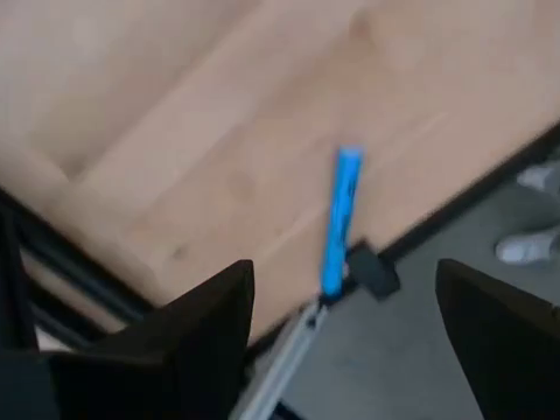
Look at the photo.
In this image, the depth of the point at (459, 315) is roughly 3.5 inches.
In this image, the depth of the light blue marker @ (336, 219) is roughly 11.3 inches.
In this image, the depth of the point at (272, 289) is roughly 13.0 inches.
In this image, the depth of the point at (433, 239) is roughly 12.1 inches.
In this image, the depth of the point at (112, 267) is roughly 12.8 inches.
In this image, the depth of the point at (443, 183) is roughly 11.3 inches.
